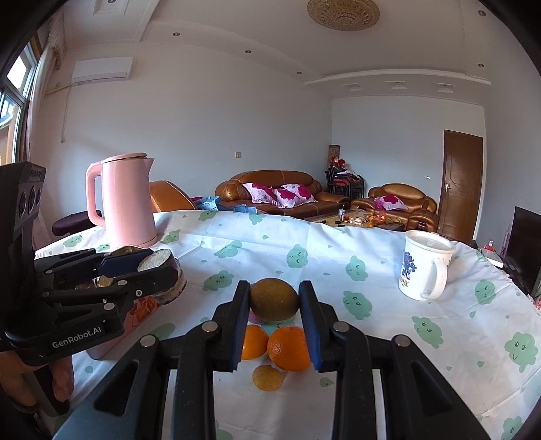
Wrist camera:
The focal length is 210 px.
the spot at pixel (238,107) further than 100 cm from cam yes
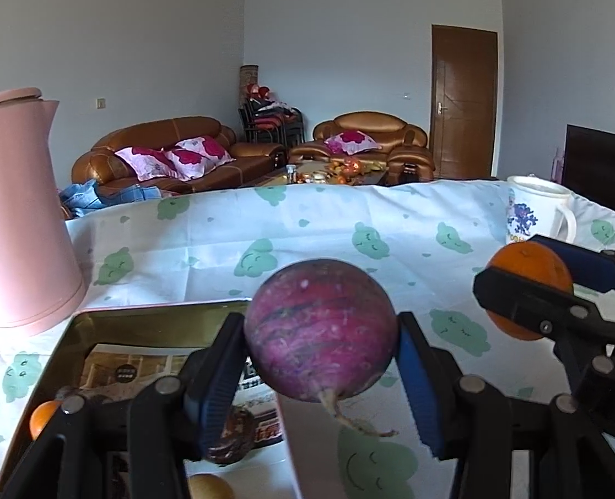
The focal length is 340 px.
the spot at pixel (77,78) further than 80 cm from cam yes
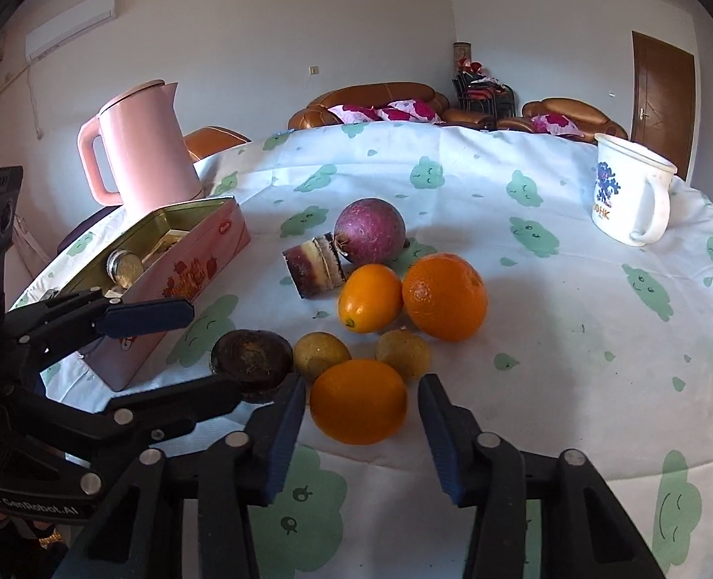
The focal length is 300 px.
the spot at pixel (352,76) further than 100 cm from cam yes
